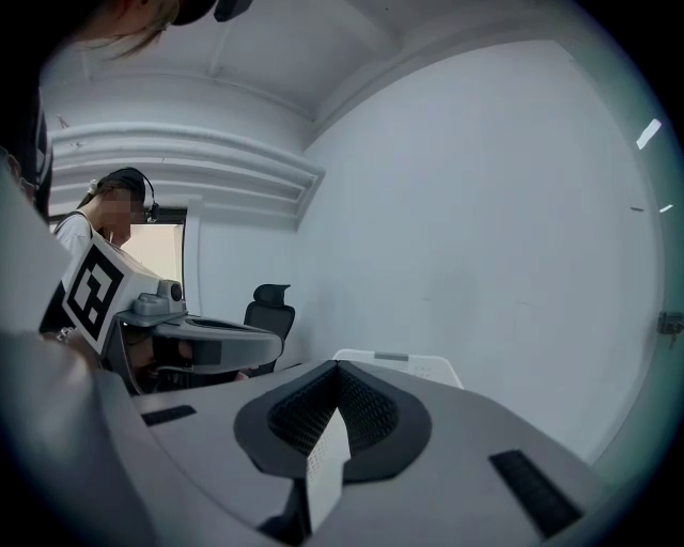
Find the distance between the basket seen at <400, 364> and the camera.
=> 34.7 cm
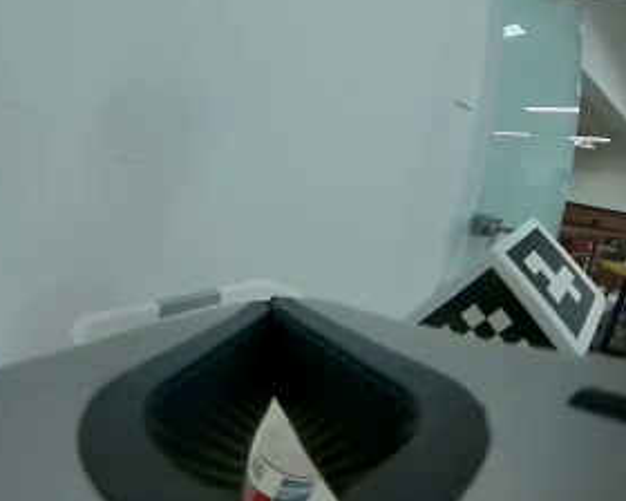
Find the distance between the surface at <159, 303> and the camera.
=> 30.9 cm
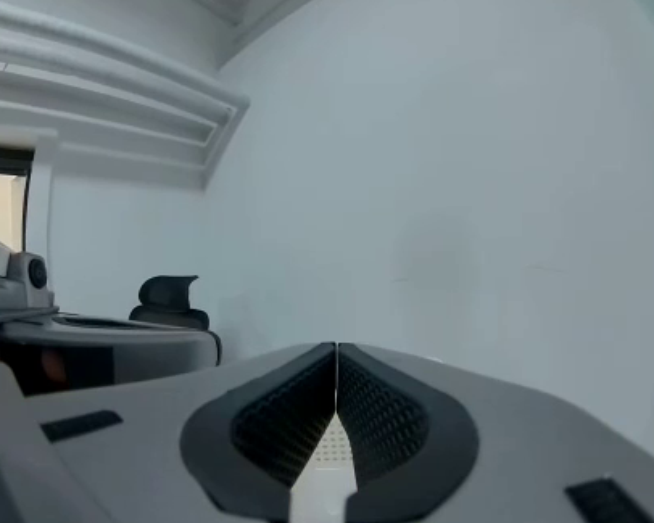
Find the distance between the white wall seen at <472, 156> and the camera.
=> 65.2 cm
